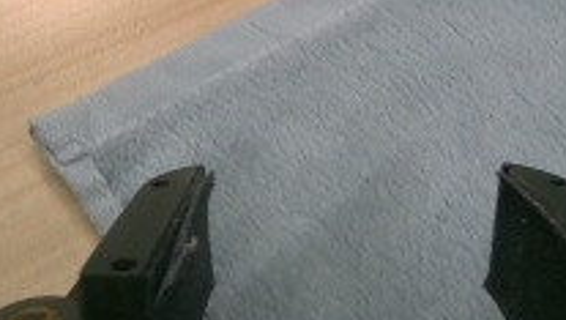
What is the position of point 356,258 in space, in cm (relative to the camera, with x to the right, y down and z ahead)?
(1.6, 2.2, 13.1)

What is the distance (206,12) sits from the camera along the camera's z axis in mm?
164

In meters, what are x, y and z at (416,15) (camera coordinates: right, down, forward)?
(0.040, -0.043, 0.175)

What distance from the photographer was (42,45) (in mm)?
149

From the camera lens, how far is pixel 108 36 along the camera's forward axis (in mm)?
154

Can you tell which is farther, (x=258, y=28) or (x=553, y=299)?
(x=258, y=28)

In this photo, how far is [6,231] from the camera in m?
0.12

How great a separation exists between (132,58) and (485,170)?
0.305 feet

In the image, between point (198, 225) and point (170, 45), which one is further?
point (170, 45)

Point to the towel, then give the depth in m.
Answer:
(479, 118), 0.156 m

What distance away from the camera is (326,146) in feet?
0.48

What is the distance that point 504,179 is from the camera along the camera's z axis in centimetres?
9.4

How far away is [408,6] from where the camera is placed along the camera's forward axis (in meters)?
0.18

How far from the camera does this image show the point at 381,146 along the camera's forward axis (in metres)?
0.15

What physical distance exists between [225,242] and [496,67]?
93 mm

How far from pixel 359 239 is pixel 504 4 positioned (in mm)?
97

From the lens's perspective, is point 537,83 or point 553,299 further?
point 537,83

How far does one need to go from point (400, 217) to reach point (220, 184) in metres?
0.04
